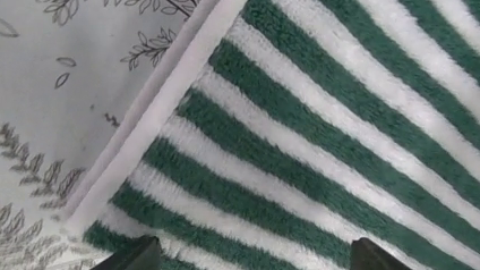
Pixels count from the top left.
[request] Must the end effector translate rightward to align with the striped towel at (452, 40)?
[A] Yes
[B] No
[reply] A
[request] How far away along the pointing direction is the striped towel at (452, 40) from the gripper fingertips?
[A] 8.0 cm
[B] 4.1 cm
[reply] A
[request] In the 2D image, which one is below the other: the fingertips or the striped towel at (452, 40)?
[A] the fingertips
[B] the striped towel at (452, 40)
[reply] A
